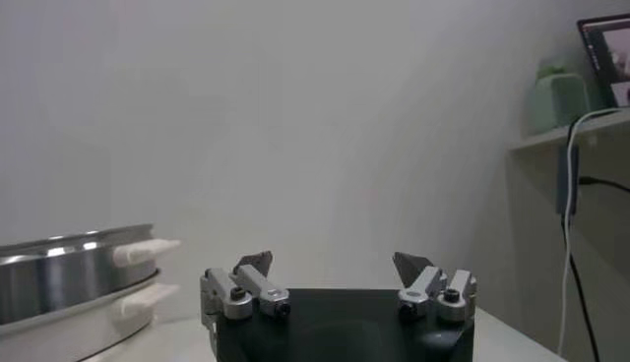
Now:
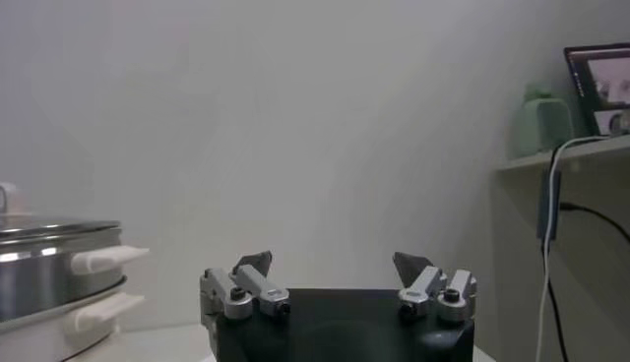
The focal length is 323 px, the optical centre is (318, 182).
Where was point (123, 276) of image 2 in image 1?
[156, 269]
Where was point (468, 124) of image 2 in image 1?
[480, 105]
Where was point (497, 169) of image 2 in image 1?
[512, 148]
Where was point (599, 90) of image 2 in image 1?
[616, 61]
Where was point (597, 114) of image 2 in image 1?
[613, 86]
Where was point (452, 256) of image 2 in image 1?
[468, 240]
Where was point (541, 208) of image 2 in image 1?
[560, 183]
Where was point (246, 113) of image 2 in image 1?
[260, 107]
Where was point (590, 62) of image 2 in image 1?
[605, 33]
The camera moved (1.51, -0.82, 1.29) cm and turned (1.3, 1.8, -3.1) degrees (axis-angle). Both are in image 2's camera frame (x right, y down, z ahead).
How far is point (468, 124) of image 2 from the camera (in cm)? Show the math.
Match in image 1: (480, 105)
Lens distortion: small
Corrected for the turn = (480, 105) rotated by (-1.3, -1.8, 3.1) degrees = (470, 122)
Shift in x = 470 - 468 = 2 px, too small to triangulate
Estimated depth ~ 79.4 cm
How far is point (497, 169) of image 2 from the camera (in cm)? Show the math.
Match in image 1: (512, 148)
Lens distortion: small
Corrected for the turn = (512, 148) rotated by (-1.3, -1.8, 3.1) degrees = (499, 166)
Shift in y = 166 - 169 = -3 px, too small to triangulate
Estimated depth ~ 79.1 cm
